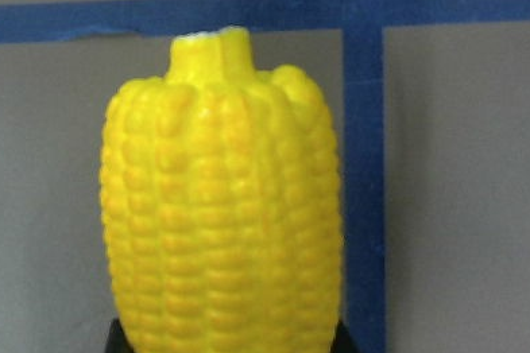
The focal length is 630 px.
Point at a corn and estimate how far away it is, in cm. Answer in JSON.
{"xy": [220, 174], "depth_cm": 11.5}
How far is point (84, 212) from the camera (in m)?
0.168
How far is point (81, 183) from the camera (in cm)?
16.7
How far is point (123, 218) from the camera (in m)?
0.125
